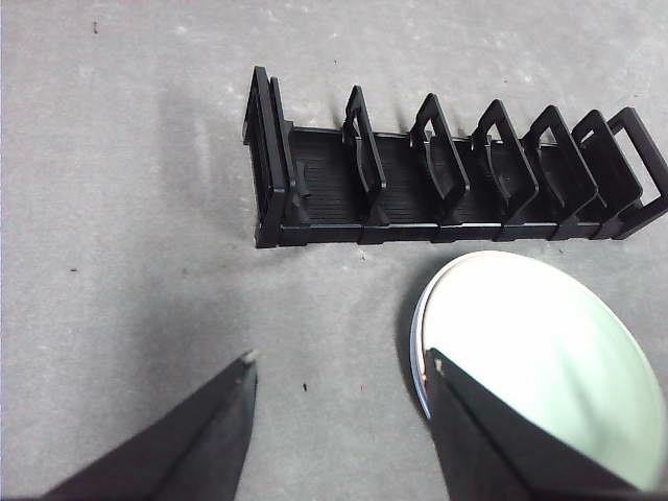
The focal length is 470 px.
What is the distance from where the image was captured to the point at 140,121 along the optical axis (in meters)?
0.41

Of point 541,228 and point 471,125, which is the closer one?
point 541,228

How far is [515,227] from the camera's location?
0.44 m

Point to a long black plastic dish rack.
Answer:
(450, 177)

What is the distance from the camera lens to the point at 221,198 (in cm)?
39.3

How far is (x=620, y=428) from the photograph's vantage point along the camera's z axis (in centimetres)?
36.8

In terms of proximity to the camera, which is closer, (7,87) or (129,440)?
(129,440)

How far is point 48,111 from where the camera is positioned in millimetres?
384

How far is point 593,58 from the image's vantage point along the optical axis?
26.79 inches

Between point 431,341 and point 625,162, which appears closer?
point 431,341

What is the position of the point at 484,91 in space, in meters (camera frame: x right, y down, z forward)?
(0.171, -0.192, 0.570)

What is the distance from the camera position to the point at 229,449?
99 millimetres

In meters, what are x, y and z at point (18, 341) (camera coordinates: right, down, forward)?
(-0.204, 0.057, 0.300)

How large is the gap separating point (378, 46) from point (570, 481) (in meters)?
0.55

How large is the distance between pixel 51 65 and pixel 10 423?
0.29m

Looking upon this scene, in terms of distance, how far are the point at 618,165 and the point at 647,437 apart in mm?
252

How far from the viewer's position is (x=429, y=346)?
37.3 centimetres

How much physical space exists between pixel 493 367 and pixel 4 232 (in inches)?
14.86
